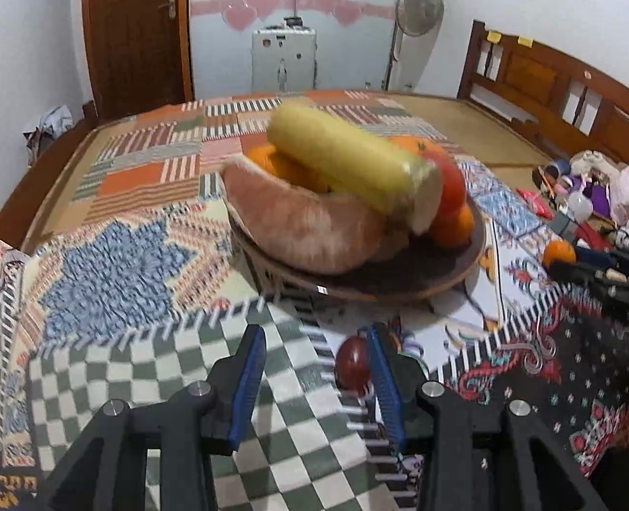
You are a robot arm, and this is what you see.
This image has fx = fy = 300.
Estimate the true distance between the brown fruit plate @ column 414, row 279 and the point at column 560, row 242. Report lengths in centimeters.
16 centimeters
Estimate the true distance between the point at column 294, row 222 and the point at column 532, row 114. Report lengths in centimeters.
149 centimeters
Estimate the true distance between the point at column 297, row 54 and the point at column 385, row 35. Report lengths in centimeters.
87 centimeters
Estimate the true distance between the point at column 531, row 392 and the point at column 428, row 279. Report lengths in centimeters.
10 centimeters
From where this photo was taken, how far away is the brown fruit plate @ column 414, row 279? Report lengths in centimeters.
Depth: 17 centimeters.
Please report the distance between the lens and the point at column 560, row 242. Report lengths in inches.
It's 8 inches away.
